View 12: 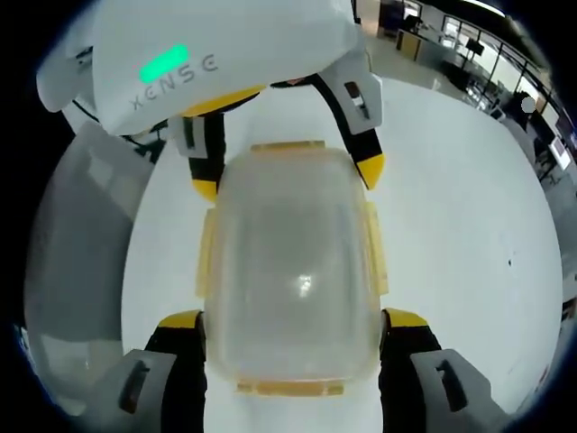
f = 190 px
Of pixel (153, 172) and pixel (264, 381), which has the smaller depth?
pixel (264, 381)
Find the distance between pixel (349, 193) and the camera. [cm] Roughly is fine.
11 cm
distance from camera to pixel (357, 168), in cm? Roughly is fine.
12 cm
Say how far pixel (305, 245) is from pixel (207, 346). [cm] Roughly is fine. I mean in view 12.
8 cm
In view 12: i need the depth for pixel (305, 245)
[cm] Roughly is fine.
10 cm
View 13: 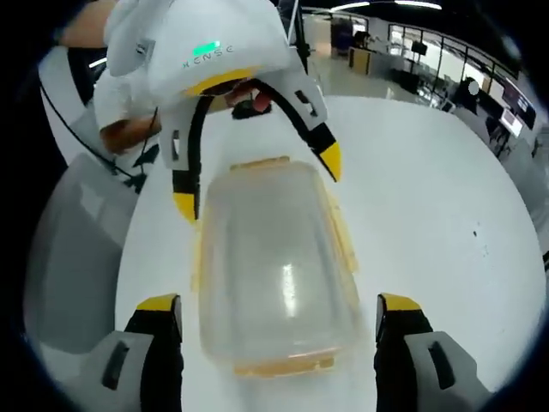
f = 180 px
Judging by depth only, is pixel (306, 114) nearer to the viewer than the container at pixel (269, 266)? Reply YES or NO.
YES
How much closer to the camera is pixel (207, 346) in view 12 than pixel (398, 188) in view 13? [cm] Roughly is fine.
16 cm
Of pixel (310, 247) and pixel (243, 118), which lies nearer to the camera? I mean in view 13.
pixel (310, 247)
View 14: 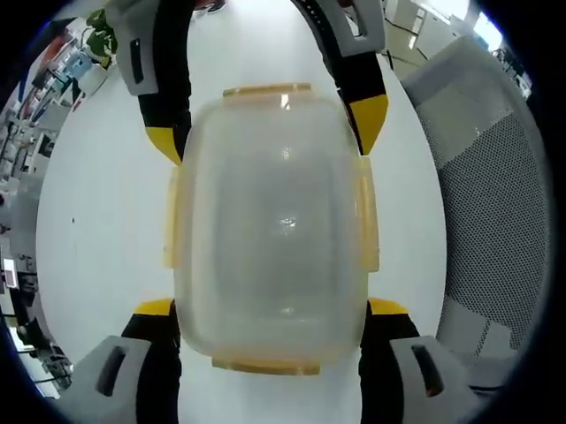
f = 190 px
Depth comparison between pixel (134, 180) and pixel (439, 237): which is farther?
pixel (134, 180)
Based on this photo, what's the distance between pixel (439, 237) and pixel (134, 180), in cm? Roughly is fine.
38 cm
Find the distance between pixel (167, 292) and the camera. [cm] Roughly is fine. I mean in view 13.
18 cm
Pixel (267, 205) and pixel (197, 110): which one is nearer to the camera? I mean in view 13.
pixel (197, 110)
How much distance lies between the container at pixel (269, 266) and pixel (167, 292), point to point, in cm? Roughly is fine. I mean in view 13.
14 cm
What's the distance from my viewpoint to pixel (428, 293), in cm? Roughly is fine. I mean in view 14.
14 cm
